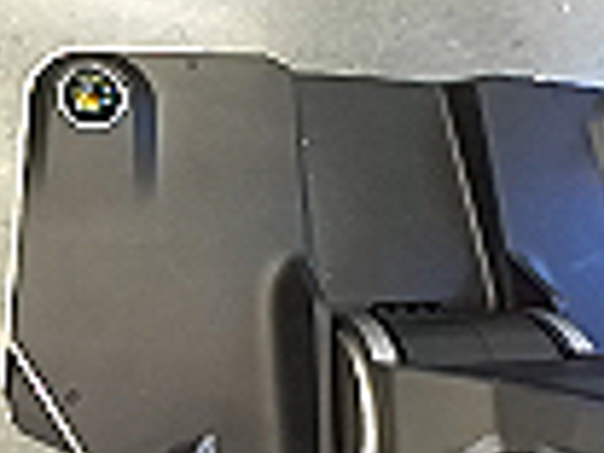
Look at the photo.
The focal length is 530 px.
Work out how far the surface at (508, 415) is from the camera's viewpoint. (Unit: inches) About 10.3 inches.
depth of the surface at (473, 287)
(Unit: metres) About 0.506 metres.
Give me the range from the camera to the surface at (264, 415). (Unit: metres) About 0.390 metres.
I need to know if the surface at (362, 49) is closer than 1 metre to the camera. Yes.
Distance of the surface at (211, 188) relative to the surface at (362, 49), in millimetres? About 512 millimetres.
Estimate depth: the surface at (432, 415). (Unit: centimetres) About 30.9 centimetres.
